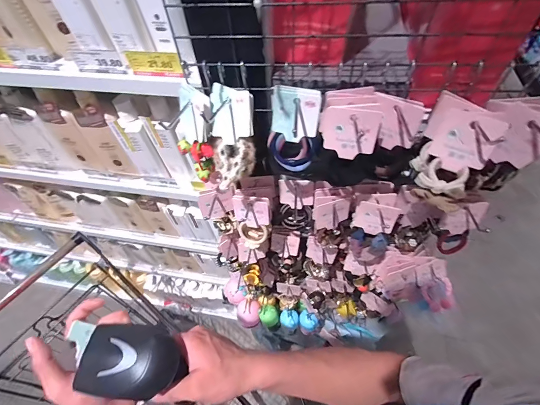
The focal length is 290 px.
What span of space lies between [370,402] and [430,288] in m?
0.247

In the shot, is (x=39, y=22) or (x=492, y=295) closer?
(x=39, y=22)

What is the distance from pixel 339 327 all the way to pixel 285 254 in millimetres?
477

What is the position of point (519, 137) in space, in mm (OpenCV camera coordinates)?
(256, -67, 295)

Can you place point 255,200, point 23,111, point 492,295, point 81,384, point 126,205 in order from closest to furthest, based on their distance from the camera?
1. point 81,384
2. point 255,200
3. point 23,111
4. point 126,205
5. point 492,295

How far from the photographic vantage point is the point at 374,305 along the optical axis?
0.636m

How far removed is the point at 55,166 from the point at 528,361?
206.2cm

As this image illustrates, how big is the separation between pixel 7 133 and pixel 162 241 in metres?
0.502

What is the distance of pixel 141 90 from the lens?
49.3 centimetres

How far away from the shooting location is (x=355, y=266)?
54.6cm

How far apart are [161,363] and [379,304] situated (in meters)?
0.480

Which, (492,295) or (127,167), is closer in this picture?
(127,167)

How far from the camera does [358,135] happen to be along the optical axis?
1.026ft

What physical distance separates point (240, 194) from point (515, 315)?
6.107 feet

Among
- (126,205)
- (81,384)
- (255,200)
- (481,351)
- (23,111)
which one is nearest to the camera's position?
(81,384)

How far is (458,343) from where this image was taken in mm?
1345

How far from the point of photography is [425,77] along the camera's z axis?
357mm

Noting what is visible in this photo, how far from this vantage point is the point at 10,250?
1413mm

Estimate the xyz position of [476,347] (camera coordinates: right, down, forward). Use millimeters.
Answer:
(966, 678, 1341)

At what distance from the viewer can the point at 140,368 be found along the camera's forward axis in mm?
291

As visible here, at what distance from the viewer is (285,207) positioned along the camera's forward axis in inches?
19.11

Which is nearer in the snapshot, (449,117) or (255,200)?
(449,117)

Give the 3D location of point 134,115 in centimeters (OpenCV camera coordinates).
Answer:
(-27.6, -17.7, 58.3)
